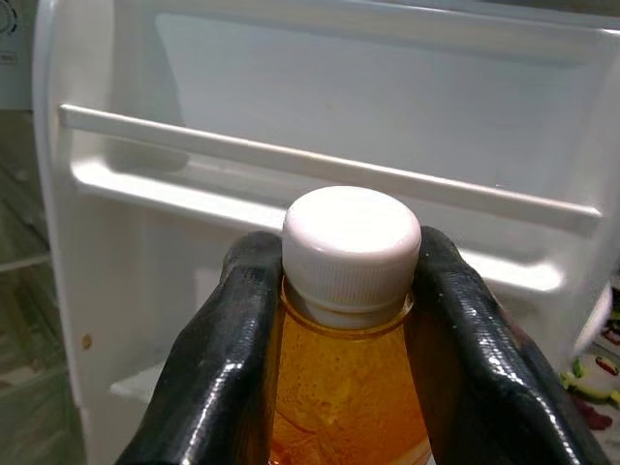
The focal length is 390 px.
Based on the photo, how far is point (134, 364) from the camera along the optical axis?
0.383 meters

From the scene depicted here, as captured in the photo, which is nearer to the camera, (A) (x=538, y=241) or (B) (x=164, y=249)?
(A) (x=538, y=241)

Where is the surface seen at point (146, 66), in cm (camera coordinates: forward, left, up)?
(29.6, 12.5, 12.5)

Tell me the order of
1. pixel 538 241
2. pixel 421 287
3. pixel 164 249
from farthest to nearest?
1. pixel 164 249
2. pixel 538 241
3. pixel 421 287

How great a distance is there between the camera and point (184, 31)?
0.281 metres

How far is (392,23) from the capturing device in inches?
9.44

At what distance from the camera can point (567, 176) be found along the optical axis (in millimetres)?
220

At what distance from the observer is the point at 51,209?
29.0cm

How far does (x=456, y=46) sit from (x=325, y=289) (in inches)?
8.69

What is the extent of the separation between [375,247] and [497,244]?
0.595 feet

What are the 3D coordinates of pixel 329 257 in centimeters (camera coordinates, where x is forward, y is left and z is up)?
(6.8, -0.4, -0.5)

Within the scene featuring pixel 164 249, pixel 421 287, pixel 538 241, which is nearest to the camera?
pixel 421 287

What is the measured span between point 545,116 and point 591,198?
0.057 meters

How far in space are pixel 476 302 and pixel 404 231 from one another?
0.058ft

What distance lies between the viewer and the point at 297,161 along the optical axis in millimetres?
232

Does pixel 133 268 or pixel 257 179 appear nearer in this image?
pixel 257 179

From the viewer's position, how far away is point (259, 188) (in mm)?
257

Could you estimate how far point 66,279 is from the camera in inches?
12.46

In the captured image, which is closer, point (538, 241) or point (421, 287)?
point (421, 287)

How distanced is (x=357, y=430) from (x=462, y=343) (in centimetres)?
4.6

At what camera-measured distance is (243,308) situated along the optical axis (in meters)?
0.064

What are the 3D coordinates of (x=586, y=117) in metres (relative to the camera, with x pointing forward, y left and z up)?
(0.210, -0.151, 0.061)

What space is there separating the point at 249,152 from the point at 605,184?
192mm
